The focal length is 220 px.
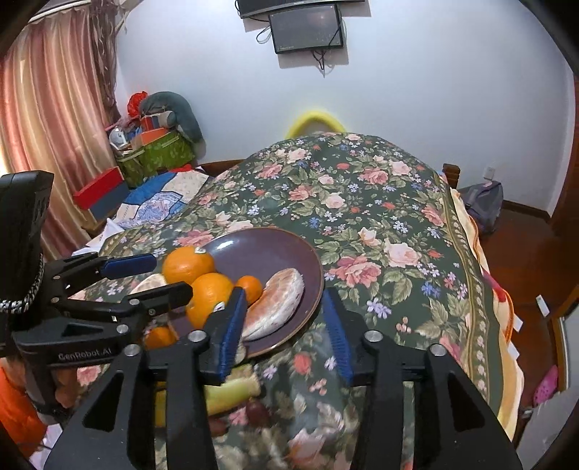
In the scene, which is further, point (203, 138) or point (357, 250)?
point (203, 138)

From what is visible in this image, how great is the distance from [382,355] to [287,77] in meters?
1.471

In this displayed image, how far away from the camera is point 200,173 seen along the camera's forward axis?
3.190ft

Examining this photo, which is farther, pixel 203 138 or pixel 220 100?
pixel 203 138

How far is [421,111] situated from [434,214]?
3.617 ft

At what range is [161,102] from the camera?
4.074 feet

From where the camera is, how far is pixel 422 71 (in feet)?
2.644

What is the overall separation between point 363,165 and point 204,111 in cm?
143.7

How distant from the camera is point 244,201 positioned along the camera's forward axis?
441mm

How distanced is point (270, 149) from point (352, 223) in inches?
15.01

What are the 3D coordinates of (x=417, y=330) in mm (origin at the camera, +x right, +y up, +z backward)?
(144, -97, -193)

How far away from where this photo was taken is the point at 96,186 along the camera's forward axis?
80.0 cm

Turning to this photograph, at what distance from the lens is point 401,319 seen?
0.205 metres

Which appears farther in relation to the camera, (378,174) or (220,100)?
(220,100)

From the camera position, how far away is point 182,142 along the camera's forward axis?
149.4cm

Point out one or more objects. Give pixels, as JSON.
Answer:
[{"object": "dark screen", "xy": [308, 30]}]

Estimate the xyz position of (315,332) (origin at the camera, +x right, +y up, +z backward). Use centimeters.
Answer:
(3.1, -9.0, -20.4)

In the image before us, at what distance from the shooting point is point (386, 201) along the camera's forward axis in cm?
36.9
